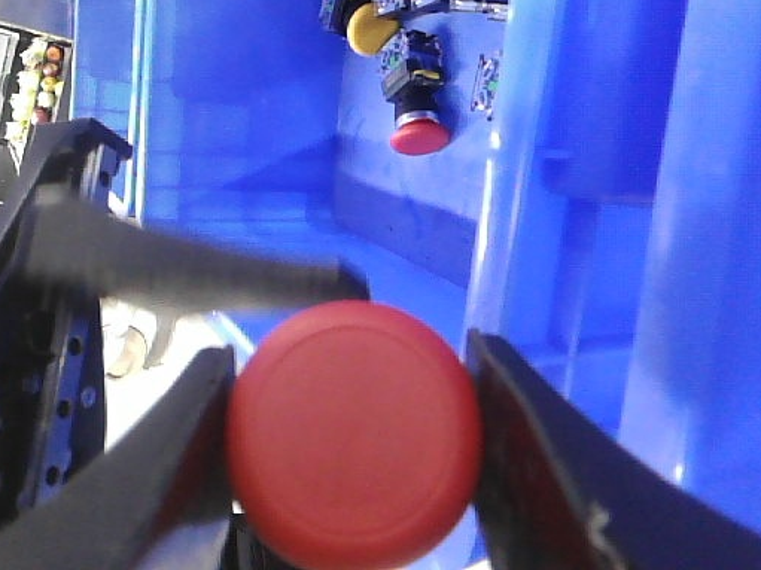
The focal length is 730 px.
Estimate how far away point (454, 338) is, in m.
0.388
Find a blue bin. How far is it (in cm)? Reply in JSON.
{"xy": [274, 97], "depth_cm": 58.6}
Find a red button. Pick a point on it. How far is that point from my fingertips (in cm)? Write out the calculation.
Where the fingertips would meet: at (352, 395), depth ≈ 11.7 cm
Red button: at (353, 424), depth ≈ 9.7 cm
Forward = object depth − fingertip depth = 9.7 − 11.7 = -2.0 cm
Right of the fingertips ≈ 0.0 cm
Down from the fingertips ≈ -0.2 cm
Total distance = √(forward² + right² + down²) = √((-2.0)² + 0.0² + (-0.2)²) = 2.0 cm
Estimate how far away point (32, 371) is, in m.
0.186
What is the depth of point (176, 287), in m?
0.175
